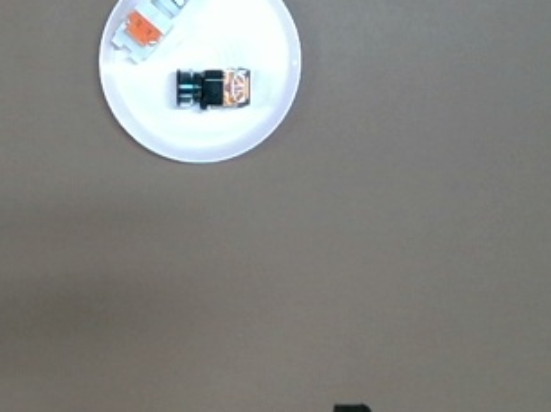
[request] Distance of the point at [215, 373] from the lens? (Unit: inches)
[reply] 27.3
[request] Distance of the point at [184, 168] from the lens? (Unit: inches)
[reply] 25.8
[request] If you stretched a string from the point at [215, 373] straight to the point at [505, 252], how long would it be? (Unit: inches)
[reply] 11.9
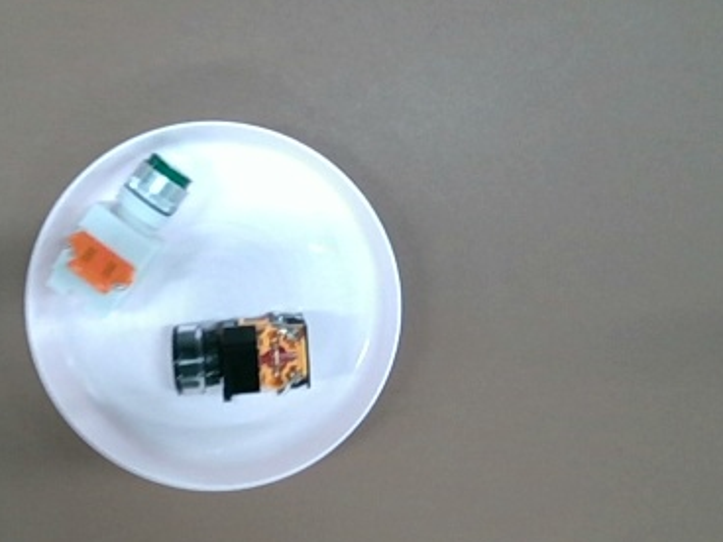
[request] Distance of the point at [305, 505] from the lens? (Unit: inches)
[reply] 15.9
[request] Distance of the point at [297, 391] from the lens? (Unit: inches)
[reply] 15.4
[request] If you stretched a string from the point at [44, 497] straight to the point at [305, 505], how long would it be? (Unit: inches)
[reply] 5.5
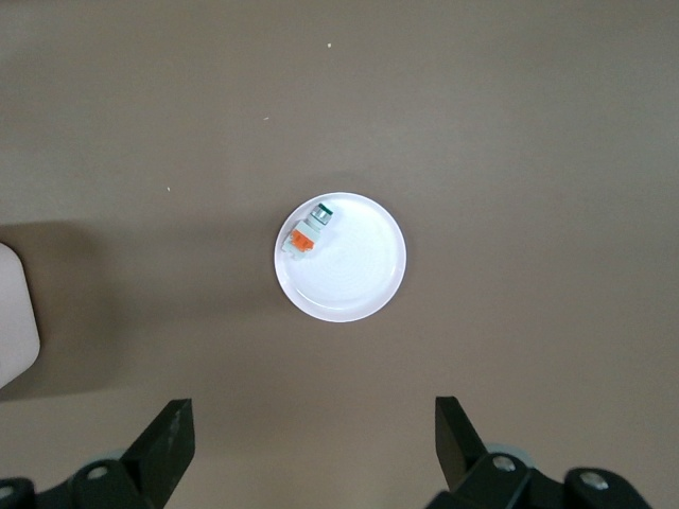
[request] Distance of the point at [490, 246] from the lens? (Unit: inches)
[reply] 23.5
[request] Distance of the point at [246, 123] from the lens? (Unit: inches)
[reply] 22.0
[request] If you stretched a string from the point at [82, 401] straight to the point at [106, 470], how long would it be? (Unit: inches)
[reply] 24.9
